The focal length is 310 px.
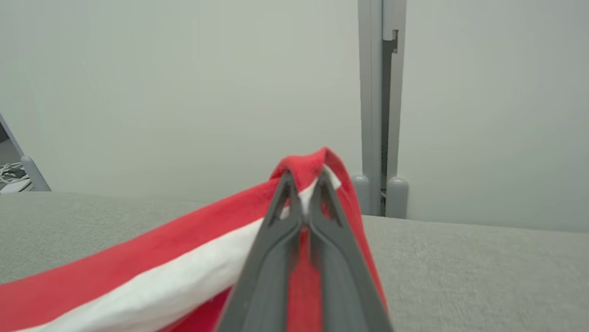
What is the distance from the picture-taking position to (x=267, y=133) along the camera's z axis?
618 mm

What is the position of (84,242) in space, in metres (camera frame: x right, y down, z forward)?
(-0.224, 0.081, 0.339)

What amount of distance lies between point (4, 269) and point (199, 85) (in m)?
0.406

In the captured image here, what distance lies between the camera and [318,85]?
54.4cm

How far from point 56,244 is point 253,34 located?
15.95 inches

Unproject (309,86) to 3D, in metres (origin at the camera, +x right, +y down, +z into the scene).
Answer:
(0.027, -0.140, 0.549)

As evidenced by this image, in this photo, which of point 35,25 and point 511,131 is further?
point 35,25

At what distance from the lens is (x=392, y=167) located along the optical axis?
582 millimetres

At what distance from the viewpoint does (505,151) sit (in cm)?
49.7

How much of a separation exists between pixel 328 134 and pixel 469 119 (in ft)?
0.788

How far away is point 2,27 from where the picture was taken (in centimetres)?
67.3

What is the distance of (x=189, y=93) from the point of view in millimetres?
622

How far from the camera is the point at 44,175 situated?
906 mm

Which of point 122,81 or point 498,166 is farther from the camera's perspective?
point 122,81

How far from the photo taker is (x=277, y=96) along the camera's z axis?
57.4 centimetres

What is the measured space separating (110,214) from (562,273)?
469mm

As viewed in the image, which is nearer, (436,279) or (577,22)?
(436,279)
